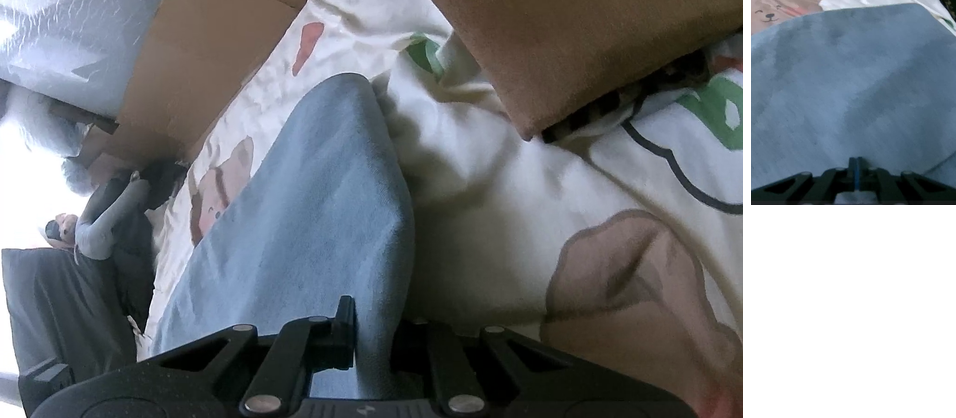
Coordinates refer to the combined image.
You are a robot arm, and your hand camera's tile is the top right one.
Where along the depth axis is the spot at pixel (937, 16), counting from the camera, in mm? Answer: about 287 millimeters
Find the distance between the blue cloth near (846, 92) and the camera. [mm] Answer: about 165 millimeters
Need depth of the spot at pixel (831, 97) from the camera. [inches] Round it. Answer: about 6 inches
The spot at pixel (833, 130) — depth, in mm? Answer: about 153 millimeters
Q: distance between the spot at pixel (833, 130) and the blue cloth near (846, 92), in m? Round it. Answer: about 0.04 meters
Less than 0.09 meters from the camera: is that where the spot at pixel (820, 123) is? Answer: no
